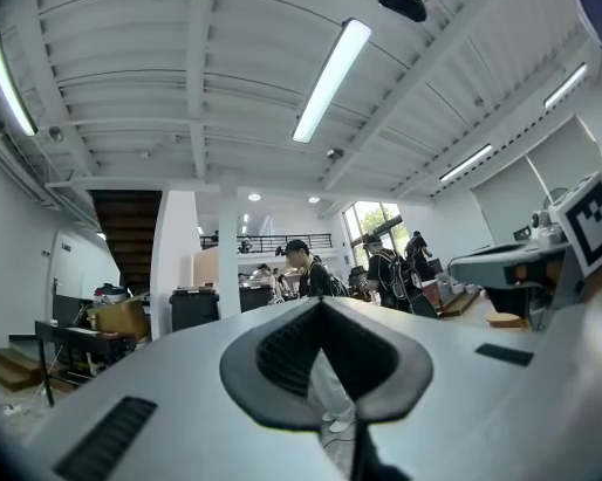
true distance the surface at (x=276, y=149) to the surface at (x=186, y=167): 1.22 m.
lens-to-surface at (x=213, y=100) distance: 1.27 m.
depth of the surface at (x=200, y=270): 3.44 m.
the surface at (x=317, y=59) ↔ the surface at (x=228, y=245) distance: 2.10 m.
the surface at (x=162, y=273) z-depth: 1.94 m.
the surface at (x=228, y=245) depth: 2.04 m.
